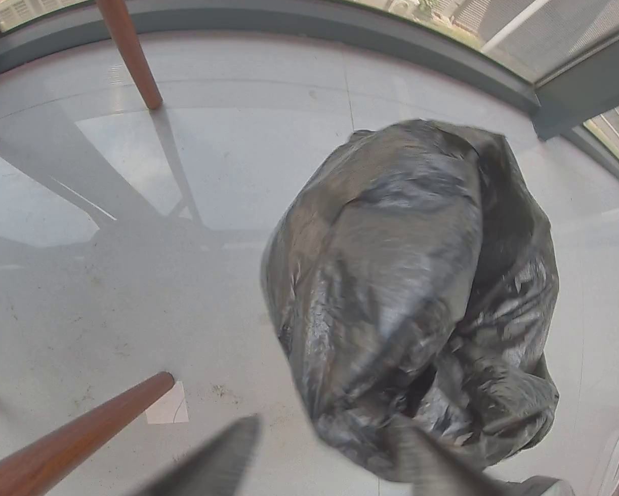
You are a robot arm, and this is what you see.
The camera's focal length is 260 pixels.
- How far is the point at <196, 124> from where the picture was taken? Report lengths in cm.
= 36.6
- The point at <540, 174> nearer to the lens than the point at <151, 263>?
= Nope.
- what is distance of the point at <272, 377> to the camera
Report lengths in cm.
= 33.2
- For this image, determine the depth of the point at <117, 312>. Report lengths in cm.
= 29.8
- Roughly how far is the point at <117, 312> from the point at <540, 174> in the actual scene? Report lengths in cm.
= 97.6
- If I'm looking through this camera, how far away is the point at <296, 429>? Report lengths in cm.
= 32.3
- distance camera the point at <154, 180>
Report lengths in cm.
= 33.8
